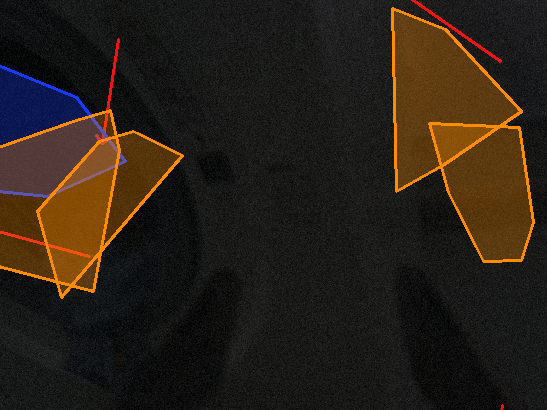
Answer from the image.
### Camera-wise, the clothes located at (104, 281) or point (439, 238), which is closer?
clothes located at (104, 281)

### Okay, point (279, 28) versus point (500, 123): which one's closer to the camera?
point (279, 28)

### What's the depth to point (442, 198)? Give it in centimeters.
94.2

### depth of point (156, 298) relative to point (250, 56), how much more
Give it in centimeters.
16.8

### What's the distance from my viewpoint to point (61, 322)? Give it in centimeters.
43.8

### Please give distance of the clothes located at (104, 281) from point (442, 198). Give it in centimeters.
78.4

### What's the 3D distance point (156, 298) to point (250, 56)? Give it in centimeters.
26.7

